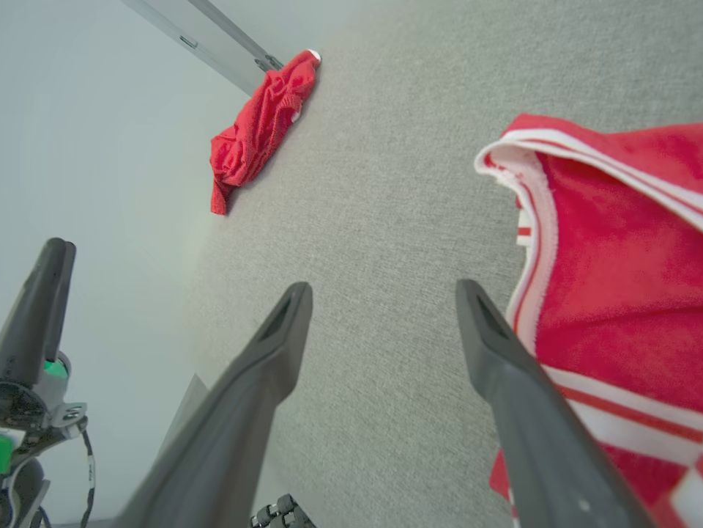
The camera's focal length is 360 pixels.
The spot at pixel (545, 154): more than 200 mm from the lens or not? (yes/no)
no
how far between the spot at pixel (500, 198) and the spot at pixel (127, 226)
roughly 891 mm
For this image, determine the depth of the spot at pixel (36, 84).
roughly 702 mm
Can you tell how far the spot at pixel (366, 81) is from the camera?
roughly 350 mm
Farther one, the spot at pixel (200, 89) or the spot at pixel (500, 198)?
the spot at pixel (200, 89)
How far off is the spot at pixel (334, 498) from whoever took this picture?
roughly 230 mm
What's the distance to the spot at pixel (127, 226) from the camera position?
roughly 854 mm
